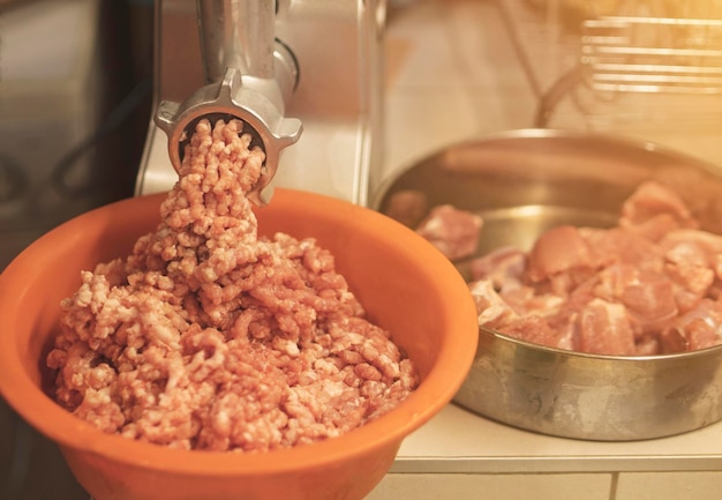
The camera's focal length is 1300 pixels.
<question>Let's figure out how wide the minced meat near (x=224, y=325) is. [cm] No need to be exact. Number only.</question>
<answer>19</answer>
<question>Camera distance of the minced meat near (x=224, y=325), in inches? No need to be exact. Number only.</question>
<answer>29</answer>
